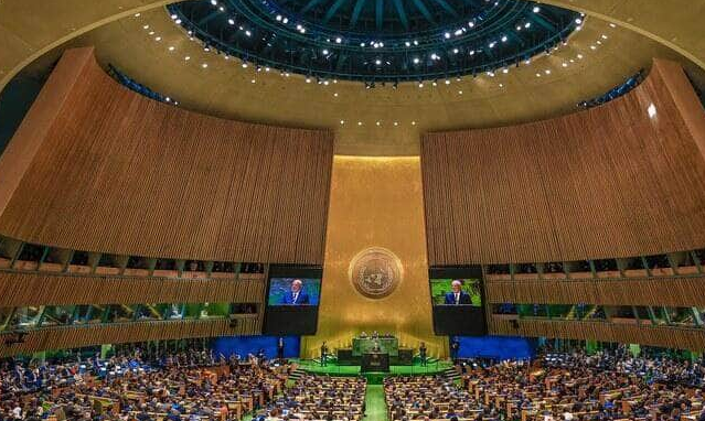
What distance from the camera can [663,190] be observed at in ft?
52.2

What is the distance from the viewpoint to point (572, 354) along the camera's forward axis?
2578 centimetres

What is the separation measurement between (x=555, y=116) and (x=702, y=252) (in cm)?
871

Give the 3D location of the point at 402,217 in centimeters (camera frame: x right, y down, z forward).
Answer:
(283, 41, 2854)

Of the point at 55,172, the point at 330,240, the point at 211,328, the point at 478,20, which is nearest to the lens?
the point at 55,172

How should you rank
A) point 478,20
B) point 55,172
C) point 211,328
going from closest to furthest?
point 55,172
point 478,20
point 211,328

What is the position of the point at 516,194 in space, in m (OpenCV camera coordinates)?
(7.37, -0.72, 22.33)

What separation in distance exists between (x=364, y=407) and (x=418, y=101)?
1311 cm

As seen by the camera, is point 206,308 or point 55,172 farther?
point 206,308

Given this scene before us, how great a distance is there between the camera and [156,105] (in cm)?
1944

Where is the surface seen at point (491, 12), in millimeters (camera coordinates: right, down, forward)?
(5026, -7145, 18080)

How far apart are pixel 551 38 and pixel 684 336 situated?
36.6 feet

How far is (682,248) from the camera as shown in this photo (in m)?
15.8

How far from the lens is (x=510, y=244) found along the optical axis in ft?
74.1

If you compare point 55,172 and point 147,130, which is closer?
point 55,172

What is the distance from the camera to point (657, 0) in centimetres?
1017

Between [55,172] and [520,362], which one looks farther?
[520,362]

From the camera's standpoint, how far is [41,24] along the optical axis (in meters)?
11.7

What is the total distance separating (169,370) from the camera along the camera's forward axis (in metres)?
21.5

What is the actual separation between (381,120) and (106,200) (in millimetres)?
12308

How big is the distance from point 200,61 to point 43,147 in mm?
6495

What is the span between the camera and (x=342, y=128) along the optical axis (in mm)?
24866

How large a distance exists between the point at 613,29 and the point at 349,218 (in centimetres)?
1676
